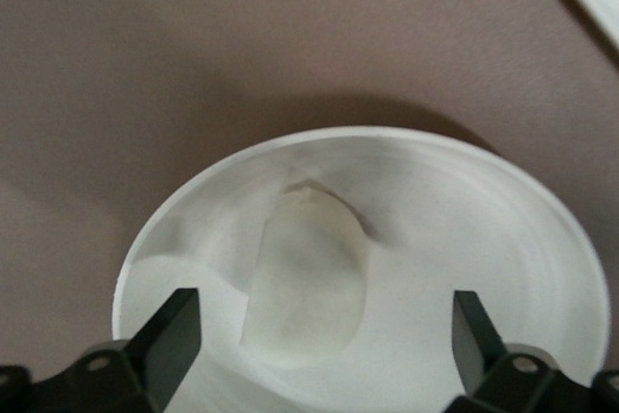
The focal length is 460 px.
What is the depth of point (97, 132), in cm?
17.8
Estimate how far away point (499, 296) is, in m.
0.20
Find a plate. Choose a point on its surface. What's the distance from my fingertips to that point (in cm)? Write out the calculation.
Where the fingertips would meet: pixel (325, 320), depth ≈ 16.4 cm
Plate: pixel (452, 217), depth ≈ 19.0 cm
Ahead = object depth - fingertip depth = 19.0 - 16.4 = 2.6 cm
Right of the fingertips ≈ 5.1 cm
Down from the fingertips ≈ -3.3 cm
Distance = sqrt(ahead^2 + right^2 + down^2) = sqrt(2.6^2 + 5.1^2 + (-3.3)^2) = 6.6 cm
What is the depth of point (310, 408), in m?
0.23
